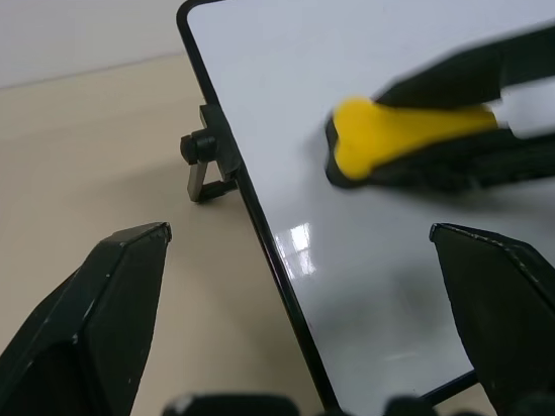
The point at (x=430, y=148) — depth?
15.0 centimetres

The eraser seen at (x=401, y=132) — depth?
15.8 centimetres

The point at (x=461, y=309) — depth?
9.2 centimetres

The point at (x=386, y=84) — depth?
17.8 centimetres

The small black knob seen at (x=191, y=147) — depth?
14.9 centimetres

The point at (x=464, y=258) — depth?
9.1 centimetres

